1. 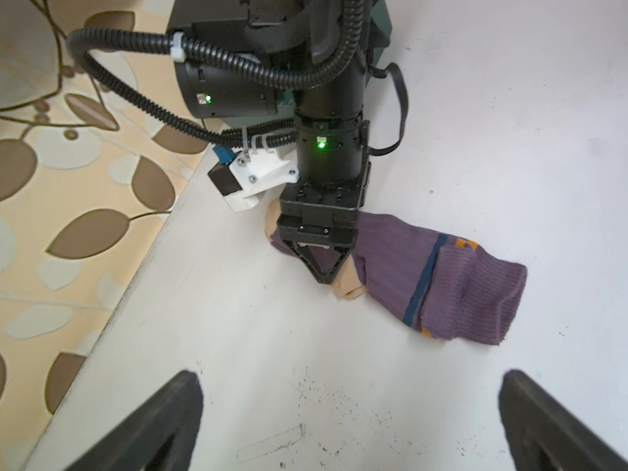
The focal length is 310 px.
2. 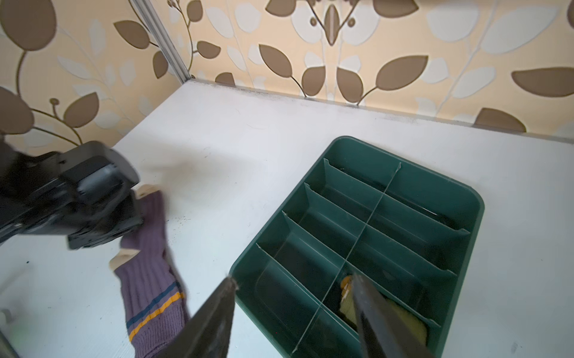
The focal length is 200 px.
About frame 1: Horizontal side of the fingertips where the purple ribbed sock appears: right
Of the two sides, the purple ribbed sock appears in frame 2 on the left.
